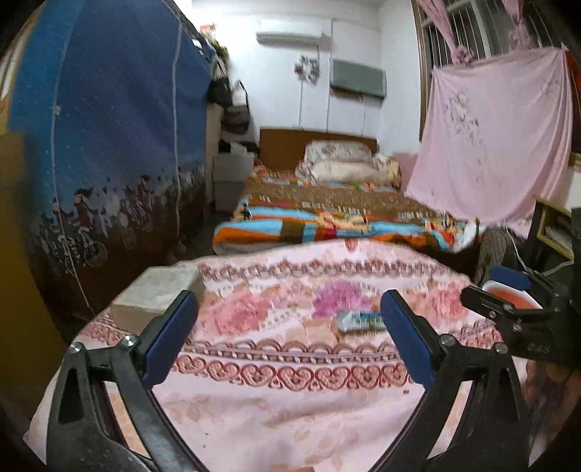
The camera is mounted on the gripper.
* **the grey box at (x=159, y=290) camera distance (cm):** 23
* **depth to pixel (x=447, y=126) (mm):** 1281
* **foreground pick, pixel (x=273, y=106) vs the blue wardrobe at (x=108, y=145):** blue wardrobe at (x=108, y=145)
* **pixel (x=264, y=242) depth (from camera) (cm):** 65
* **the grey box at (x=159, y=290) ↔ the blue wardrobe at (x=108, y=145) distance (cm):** 67
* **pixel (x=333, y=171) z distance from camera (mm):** 2028
